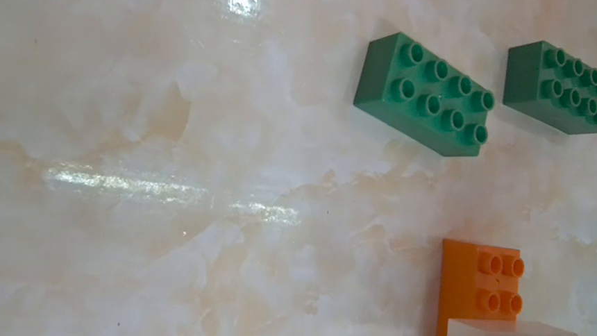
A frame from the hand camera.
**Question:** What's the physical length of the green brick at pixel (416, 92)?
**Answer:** 6.6 centimeters

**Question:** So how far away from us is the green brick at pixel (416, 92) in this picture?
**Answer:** 20.3 centimeters

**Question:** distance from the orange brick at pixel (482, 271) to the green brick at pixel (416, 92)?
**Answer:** 9.0 centimeters

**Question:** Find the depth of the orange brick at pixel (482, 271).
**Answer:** 22.2 centimeters

